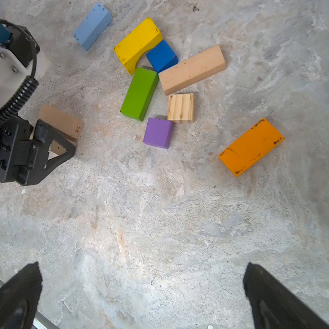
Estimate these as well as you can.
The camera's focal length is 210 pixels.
<question>State the up/down offset of the dark-blue wooden cube at x=162, y=54 from the gripper's pointing line in the gripper's own frame. Give it in m. A rough figure will do.</question>
<answer>up 0.08 m</answer>
<question>side-to-side offset of the orange wooden bar at x=251, y=147 from fingertips
Give it in m. A rough figure will do.</question>
<answer>right 0.12 m</answer>
<question>How far ahead, along the approach direction, is the yellow arched wooden block at x=137, y=44 from the gripper fingers in m? A rough figure will do.</question>
<answer>0.23 m</answer>
<question>The gripper must shift which way to line up with the purple wooden cube at x=158, y=133, left or right?</question>
<answer>right</answer>
<question>How far ahead of your fingertips is the purple wooden cube at x=158, y=133, counting only the way the gripper faces in m? A rough figure will do.</question>
<answer>0.17 m</answer>
<question>Could you tell me how far to the left or right the dark-blue wooden cube at x=162, y=54 is from the fingers in m? A rough figure will do.</question>
<answer>right 0.03 m</answer>
